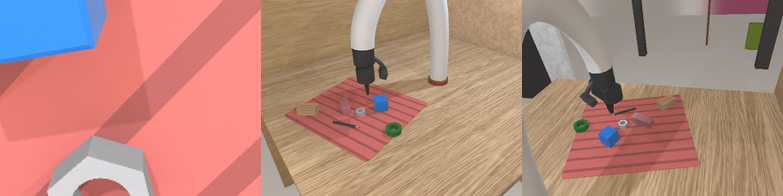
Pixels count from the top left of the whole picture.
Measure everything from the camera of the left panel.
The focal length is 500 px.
The distance between the lens and the nut at (111, 165) is 161 millimeters.
From where the picture was taken, the spot at pixel (200, 191) is about 182 millimeters away.
The camera is separated from the spot at pixel (165, 73) by 168 millimeters.
In this image, the depth of the spot at pixel (152, 147) is roughly 177 millimeters.
The z-distance from the camera to the spot at pixel (237, 48) is 165 millimeters.
The scene depth at the spot at pixel (254, 95) is 170 millimeters.
